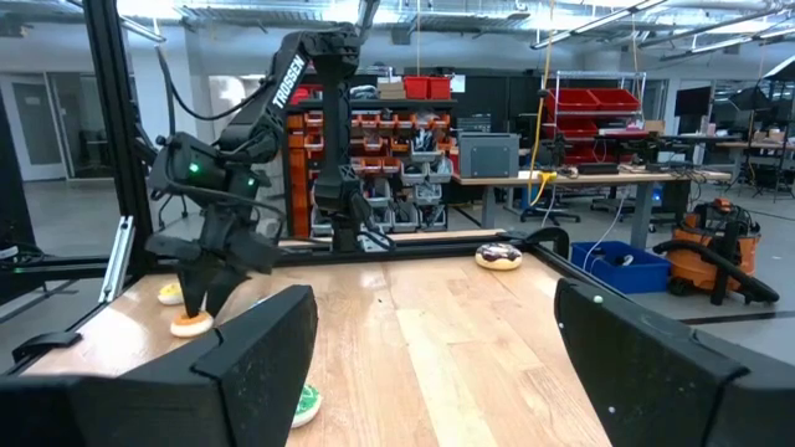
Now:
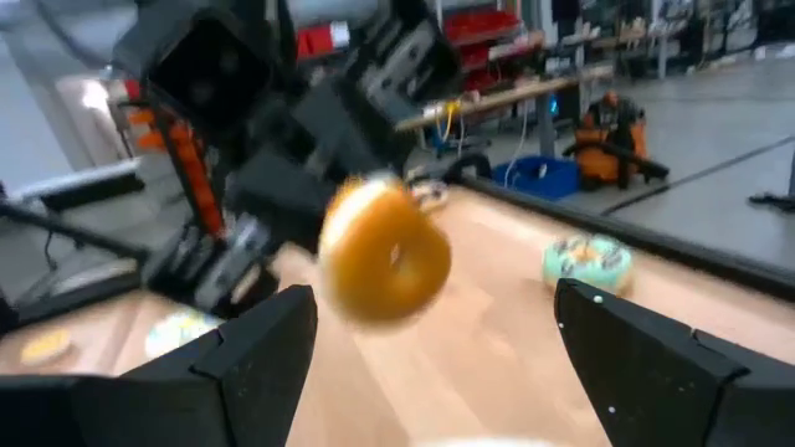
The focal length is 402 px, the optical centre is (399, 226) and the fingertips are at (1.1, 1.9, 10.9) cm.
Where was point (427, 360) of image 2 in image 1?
[468, 393]
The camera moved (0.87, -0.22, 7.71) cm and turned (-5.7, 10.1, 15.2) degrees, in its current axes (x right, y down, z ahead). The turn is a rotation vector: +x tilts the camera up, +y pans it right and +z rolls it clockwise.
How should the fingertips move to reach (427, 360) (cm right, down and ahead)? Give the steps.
Same point in image 1: (468, 393)
Lens distortion: small
Without the rotation = (468, 393) rotated by (5.7, -10.1, -15.2) degrees = (430, 332)
Disparity in y = 332 − 360 = -28 px
Pixels from centre = 332 − 226 = 106 px
Depth = (focal length × move down − pixels from centre × move ahead) / disparity = (402 × (-0.22) − 106 × 7.71) / (-28) = (-88.44 − 817.26) / (-28) = -905.7 / (-28) = 32.3 cm
Right of the camera = (x − centre x) × depth / focal length = (427 − 399) × 32.3 / 402 = 2.2 cm
Down from the camera = (y − centre y) × depth / focal length = (360 − 226) × 32.3 / 402 = 10.8 cm
Offset = (right, down, depth) − fingertips = (2.2, 10.8, 32.3) − (1.1, 1.9, 10.9) = (1.1, 8.9, 21.4) cm
Between the fingers? no
